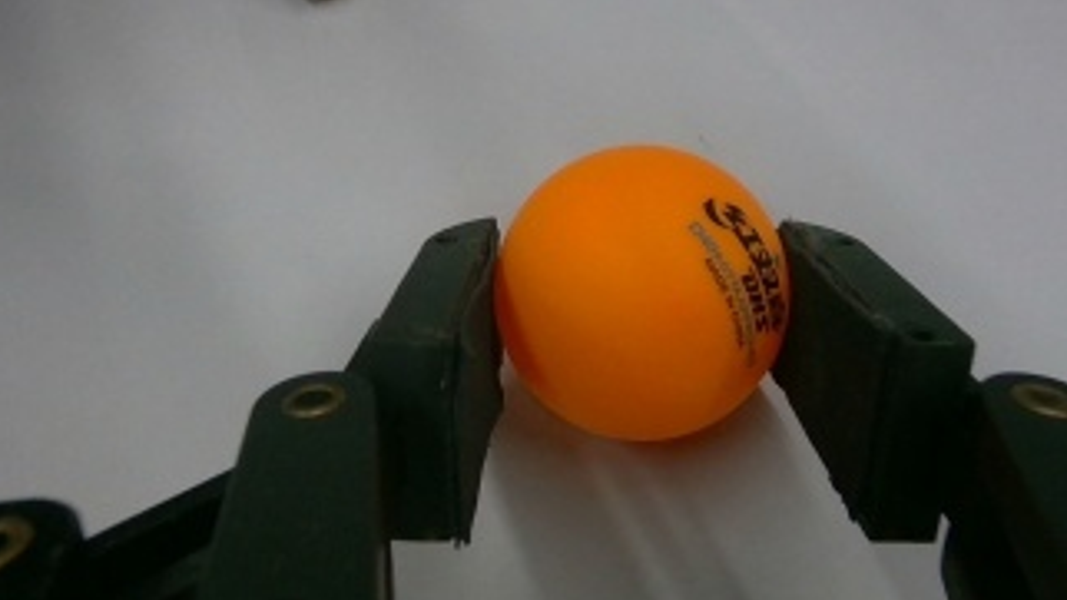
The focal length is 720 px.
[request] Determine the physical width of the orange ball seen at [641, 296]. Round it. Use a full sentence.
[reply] The real-world width of the orange ball seen at [641, 296] is close to 3 centimeters.
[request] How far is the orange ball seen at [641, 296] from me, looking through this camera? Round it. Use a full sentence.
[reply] The camera sees the orange ball seen at [641, 296] at a depth of 7 centimeters.
